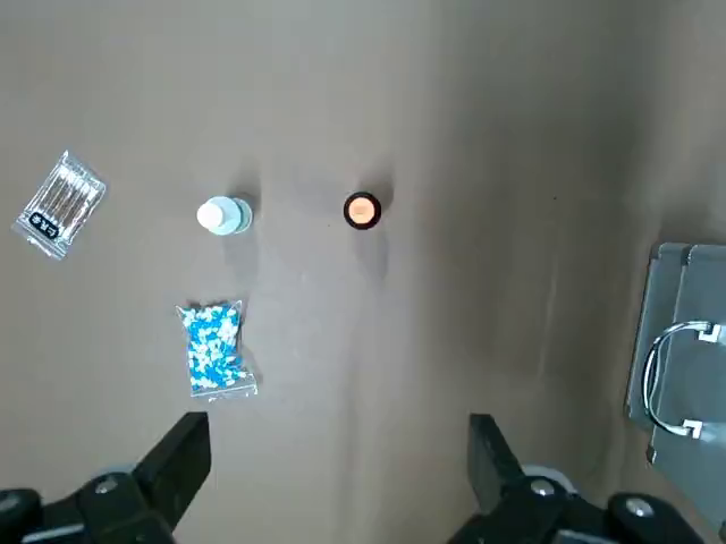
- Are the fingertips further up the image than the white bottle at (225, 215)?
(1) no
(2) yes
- 1
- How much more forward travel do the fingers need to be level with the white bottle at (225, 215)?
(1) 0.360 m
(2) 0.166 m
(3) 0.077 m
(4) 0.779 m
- 1
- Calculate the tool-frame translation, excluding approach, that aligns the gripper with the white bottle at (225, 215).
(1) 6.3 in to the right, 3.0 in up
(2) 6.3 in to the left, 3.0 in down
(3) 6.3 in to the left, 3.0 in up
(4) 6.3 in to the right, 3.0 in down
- 3
